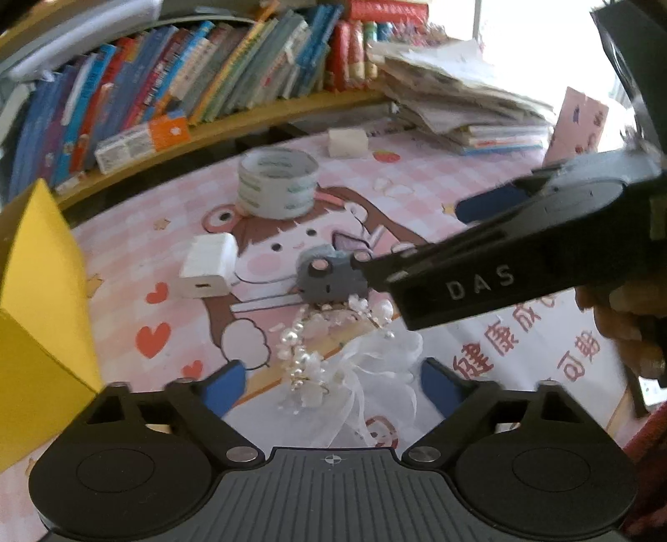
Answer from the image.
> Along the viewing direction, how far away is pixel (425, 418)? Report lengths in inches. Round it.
Around 7 in
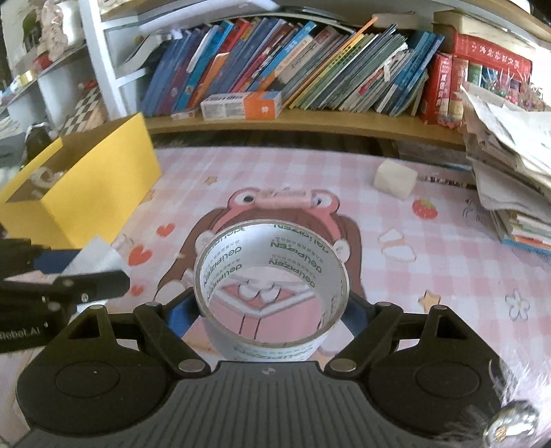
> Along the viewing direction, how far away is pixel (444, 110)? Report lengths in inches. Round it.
Around 14 in
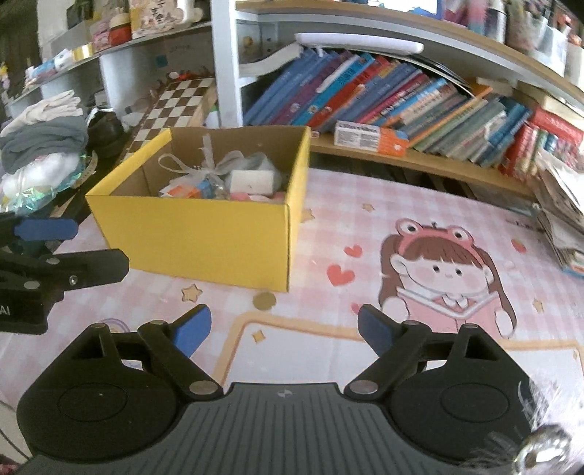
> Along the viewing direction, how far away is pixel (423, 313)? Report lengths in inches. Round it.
Around 11 in
